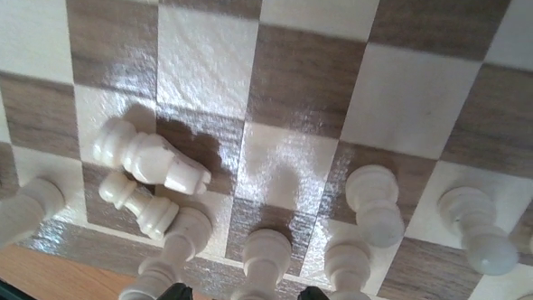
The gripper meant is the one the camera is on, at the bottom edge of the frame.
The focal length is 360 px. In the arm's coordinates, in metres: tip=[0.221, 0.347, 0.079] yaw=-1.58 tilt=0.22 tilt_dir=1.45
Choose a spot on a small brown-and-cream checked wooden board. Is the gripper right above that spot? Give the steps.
Small brown-and-cream checked wooden board: pixel (291, 75)
Going straight down, the gripper lands at: (272, 219)
Error right in the picture ≈ 0.006 m
Error up in the picture ≈ 0.052 m
Picture right, in the arm's axes = (cos(yaw), sin(yaw)) = (cos(-1.58), sin(-1.58)) = (-0.009, -1.000)
Picture up, in the arm's axes = (-sin(yaw), cos(yaw)) = (1.000, -0.009)
Move = error right × picture right + error up × picture up = 0.006 × (-0.009, -1.000) + 0.052 × (1.000, -0.009) = (0.052, -0.006) m
Target = tip + move = (0.221, 0.347) + (0.052, -0.006) = (0.273, 0.341) m
Length of the move = √(0.052² + (-0.006)²) = 0.052 m
Lined up (within 0.02 m)? 0.052 ≥ 0.02, so no
